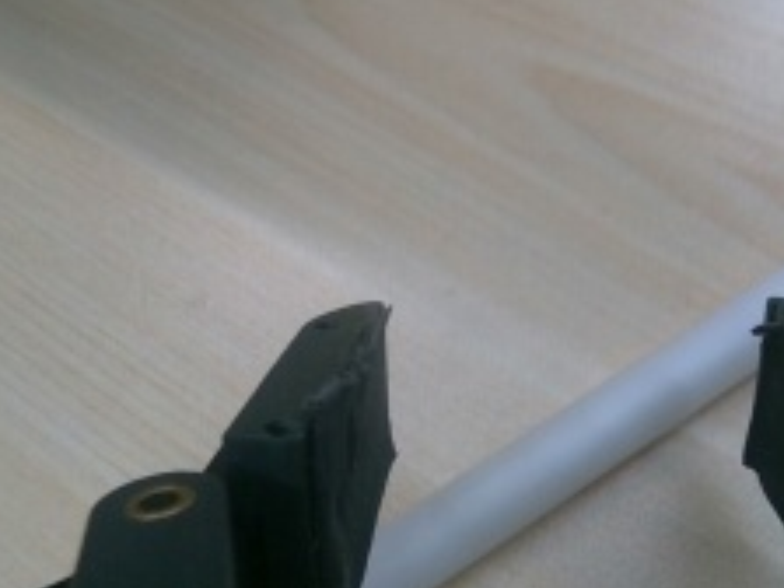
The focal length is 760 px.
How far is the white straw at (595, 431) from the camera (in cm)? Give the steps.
True span ≈ 1.1 cm
Endpoints: (578, 405), (616, 463)
Span in the image = sqrt((616 - 578)^2 + (463 - 405)^2) = 69 px
Distance = focal length * true span / span in the image = 760 * 1.1 / 69 = 12.1 cm
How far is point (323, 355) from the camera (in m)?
0.08
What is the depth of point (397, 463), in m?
0.13
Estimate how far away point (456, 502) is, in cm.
12.0
